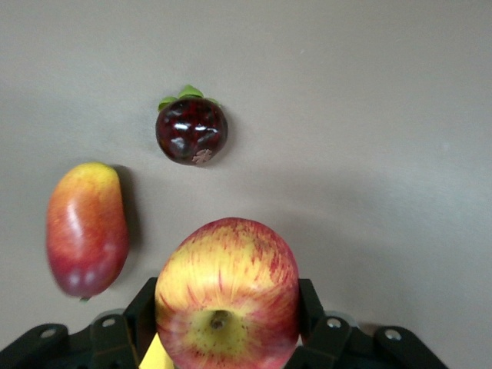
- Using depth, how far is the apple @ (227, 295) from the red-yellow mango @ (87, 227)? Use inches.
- 6.9 inches.
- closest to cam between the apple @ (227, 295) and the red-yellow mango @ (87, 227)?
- The apple.
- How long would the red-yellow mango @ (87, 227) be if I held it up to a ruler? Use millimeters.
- 112 millimeters.
